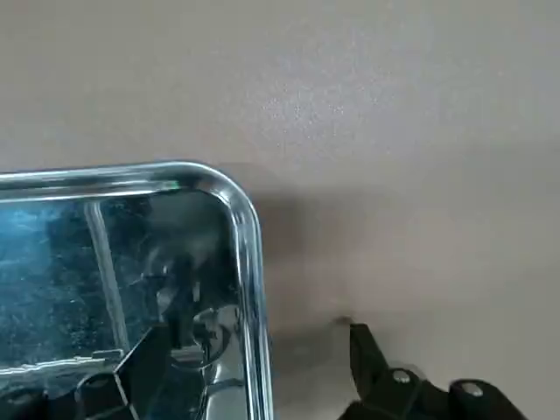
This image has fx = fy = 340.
Q: left/right + up/down from the tool axis to the shallow square shiny steel tray seen at (103, 244)
I need it in millimetres.
A: left: 61 / up: 44
